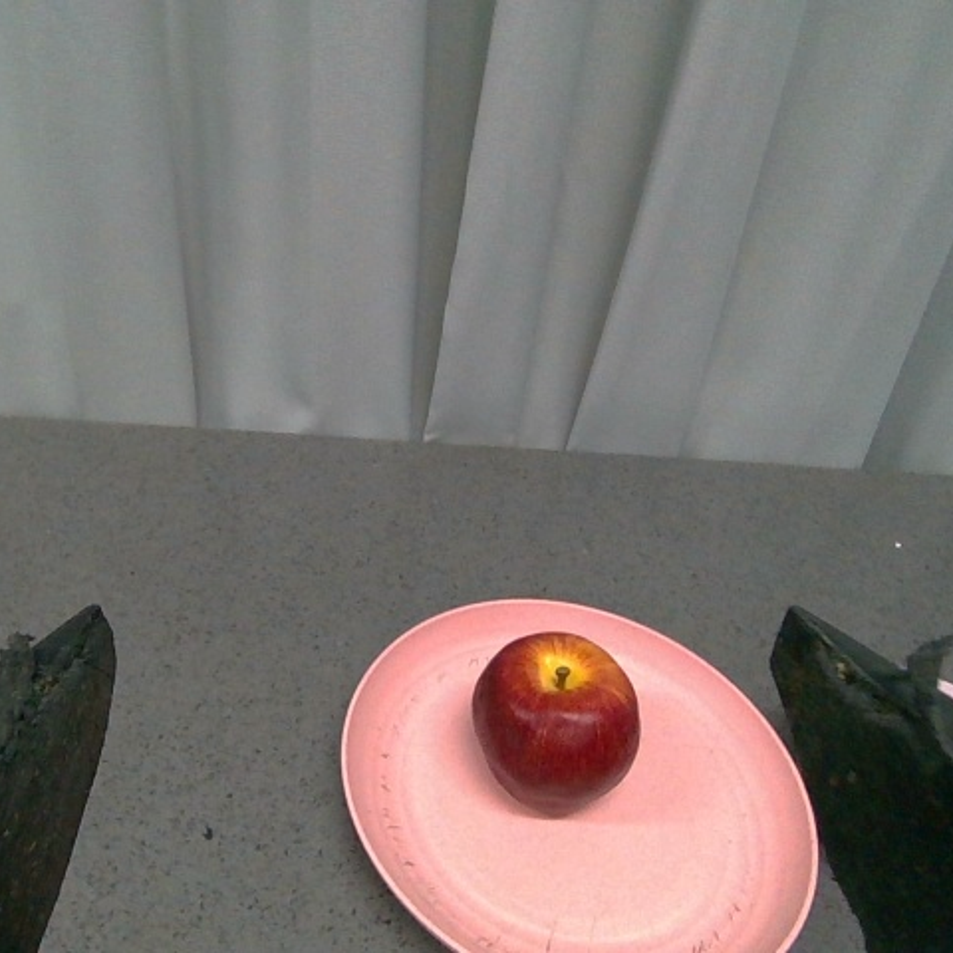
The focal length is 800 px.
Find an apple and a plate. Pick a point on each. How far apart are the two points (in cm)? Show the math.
Apple: at (554, 703), depth: about 35.8 cm
Plate: at (691, 858), depth: about 37.3 cm
Difference across the image: about 10.4 cm
Depth difference = 37.3 - 35.8 = 1.5 cm
Straight-line distance = sqrt(difference across the image^2 + depth difference^2) = sqrt(10.4^2 + 1.5^2) = 10.5 cm
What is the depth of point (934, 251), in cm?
60.1
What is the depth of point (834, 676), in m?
0.086
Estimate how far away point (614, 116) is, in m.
0.557
